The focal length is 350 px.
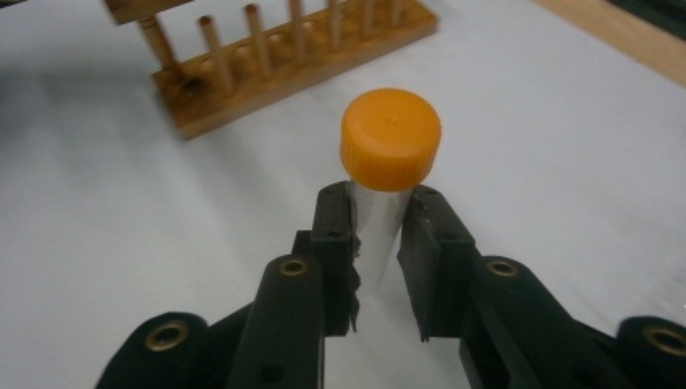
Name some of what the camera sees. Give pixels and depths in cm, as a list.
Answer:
- orange cap (389,136): 5.7 cm

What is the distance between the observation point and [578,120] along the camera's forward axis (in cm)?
26.5

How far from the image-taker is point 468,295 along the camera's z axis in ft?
0.249

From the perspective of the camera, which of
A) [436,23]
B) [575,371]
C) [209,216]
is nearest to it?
[575,371]

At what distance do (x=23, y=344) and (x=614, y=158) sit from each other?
382mm

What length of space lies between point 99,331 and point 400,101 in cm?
21.2

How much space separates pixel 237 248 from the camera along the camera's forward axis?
0.214m

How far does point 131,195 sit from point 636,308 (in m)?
0.313

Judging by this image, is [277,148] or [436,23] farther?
[436,23]

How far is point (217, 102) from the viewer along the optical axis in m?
0.259

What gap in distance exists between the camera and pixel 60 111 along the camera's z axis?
0.905 feet

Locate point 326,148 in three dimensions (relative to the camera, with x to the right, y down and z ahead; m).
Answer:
(-0.012, -0.033, 0.254)

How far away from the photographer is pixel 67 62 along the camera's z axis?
0.306 m

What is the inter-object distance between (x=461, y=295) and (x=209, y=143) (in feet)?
0.744

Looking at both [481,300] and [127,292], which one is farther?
[127,292]

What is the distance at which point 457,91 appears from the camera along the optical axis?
0.928ft

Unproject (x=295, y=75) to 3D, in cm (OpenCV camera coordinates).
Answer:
(-3.7, -9.2, 27.3)

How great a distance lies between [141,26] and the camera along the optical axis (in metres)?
0.227
